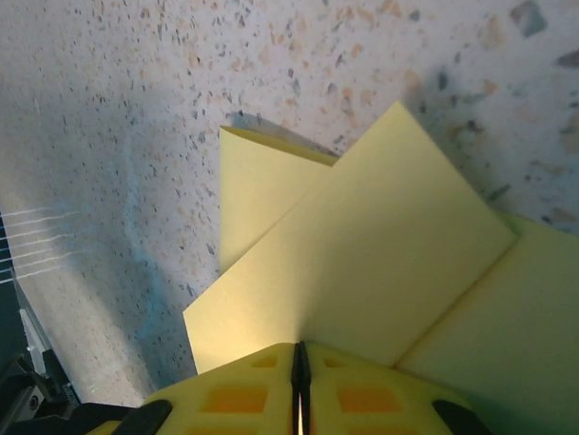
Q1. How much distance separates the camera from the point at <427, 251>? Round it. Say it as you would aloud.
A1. six centimetres

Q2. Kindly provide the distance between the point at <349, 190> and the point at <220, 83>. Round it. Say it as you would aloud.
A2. five centimetres

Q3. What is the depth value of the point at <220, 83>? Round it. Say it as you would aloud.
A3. ten centimetres

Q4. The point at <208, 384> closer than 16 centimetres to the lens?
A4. yes

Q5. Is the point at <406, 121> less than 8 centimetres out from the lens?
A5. yes

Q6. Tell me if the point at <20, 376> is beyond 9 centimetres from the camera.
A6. yes

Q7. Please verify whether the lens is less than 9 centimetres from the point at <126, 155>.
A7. no

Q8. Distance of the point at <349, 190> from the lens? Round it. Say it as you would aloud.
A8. seven centimetres

